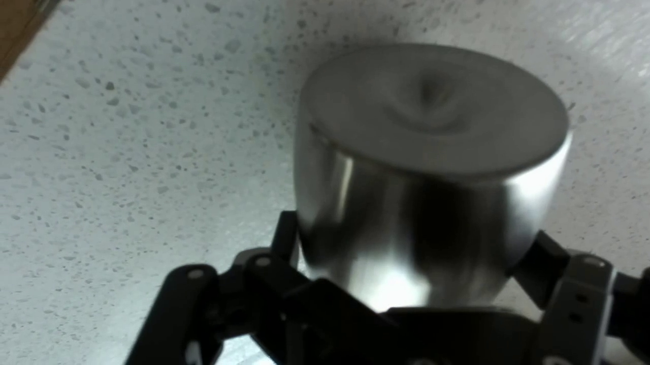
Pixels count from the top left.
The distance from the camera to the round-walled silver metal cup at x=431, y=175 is 9 centimetres.
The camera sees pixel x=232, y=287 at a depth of 11 centimetres.
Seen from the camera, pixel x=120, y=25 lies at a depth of 13 centimetres.
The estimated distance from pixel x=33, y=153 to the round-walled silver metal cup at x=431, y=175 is 16 centimetres.
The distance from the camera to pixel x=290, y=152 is 17 centimetres.
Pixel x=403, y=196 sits 10 centimetres from the camera.
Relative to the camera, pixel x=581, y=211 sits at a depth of 23 centimetres.
